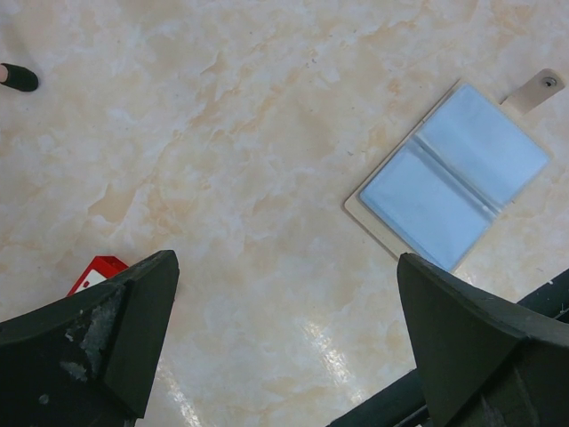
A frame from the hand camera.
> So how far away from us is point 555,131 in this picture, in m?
0.331 m
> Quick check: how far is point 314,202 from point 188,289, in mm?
126 mm
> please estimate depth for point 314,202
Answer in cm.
32.2 cm
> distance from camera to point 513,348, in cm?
7.2 cm
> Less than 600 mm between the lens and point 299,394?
Yes
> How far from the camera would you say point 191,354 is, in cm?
30.7 cm
